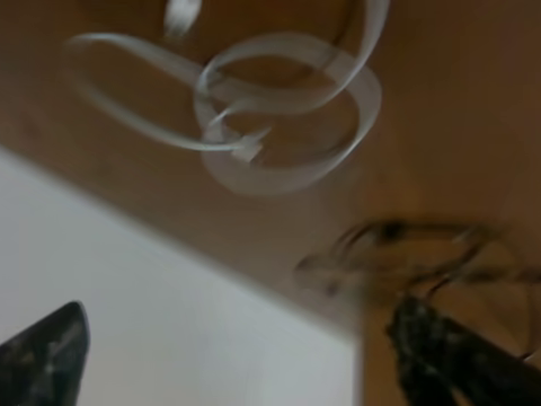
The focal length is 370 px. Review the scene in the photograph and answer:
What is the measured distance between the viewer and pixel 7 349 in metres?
0.061

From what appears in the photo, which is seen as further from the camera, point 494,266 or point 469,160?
point 494,266

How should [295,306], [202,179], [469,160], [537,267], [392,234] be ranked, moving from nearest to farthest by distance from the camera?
1. [469,160]
2. [202,179]
3. [392,234]
4. [537,267]
5. [295,306]

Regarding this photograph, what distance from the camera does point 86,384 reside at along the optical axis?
15.61 inches

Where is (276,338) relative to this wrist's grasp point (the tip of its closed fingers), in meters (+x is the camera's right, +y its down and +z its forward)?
(0.021, 0.246, 0.666)

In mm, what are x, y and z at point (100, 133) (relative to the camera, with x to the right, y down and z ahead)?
(-145, -60, 299)

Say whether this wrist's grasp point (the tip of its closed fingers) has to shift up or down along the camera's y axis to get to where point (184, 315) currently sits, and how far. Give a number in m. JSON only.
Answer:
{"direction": "down", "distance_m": 0.134}

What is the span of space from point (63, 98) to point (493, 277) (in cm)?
51.6

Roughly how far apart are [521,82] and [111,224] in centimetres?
42.5

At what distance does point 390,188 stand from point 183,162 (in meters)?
0.181

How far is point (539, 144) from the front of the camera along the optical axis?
24.9 centimetres

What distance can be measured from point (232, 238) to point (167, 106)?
0.856 ft

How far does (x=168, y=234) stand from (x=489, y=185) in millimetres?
380

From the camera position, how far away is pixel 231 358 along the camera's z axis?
24.55 inches

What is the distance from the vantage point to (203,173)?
0.338 m

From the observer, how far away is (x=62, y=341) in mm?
77

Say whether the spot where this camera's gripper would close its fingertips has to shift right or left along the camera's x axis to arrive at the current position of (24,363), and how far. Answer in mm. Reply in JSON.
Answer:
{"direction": "left", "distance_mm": 35}

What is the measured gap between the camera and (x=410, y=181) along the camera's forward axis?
306mm

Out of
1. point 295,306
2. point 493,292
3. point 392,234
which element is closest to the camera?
point 392,234

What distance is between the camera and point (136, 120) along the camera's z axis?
275 mm

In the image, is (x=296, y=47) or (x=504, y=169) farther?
(x=504, y=169)

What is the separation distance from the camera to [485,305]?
59.1 centimetres

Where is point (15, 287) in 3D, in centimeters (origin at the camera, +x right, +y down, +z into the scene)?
(-25.9, 8.5, 34.4)

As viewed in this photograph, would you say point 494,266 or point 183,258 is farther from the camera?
point 183,258

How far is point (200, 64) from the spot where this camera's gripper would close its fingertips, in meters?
0.174

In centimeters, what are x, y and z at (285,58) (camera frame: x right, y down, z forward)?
(0.8, -8.1, 20.7)

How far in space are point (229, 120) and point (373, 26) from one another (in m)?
0.115
